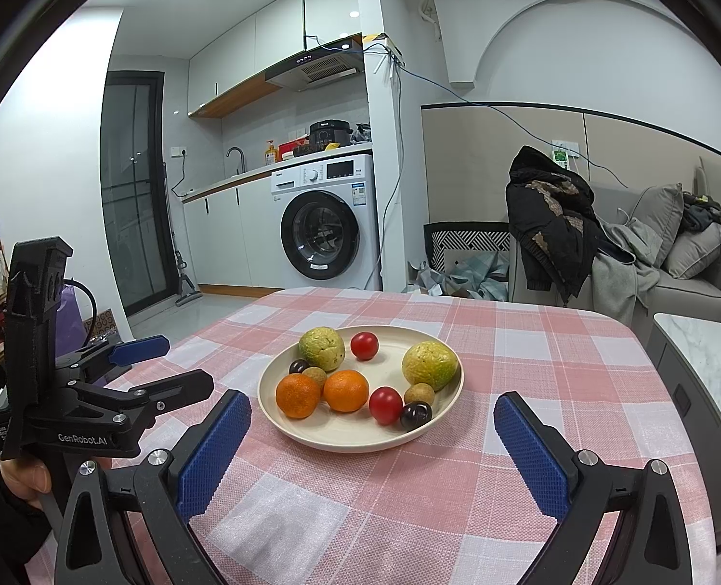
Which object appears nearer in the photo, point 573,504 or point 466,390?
point 573,504

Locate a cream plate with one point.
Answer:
(354,443)

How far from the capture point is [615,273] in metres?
0.828

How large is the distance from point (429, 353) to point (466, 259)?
6.871ft

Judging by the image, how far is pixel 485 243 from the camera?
209.4 cm

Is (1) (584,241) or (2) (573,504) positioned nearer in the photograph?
(2) (573,504)

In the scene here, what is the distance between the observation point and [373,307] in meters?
0.515

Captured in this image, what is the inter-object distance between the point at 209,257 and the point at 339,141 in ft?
5.132

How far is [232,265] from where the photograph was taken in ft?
7.786

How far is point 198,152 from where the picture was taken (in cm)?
261.2

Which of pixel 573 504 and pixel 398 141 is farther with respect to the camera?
pixel 398 141

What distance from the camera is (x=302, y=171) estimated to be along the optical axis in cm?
158.2

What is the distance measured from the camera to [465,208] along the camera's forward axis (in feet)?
6.996

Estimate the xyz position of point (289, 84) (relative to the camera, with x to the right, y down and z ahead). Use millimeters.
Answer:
(-666, -1917, 2153)

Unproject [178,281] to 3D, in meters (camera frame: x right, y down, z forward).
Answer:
(-1.839, -0.140, 2.583)

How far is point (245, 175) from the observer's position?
6.485ft

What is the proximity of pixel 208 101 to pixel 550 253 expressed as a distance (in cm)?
312.8

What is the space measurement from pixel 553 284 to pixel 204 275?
2850mm
